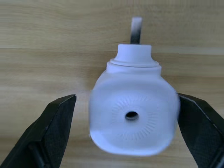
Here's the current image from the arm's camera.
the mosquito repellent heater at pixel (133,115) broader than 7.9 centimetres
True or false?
False.

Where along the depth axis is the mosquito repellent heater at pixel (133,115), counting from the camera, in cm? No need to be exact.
Roughly 8 centimetres.

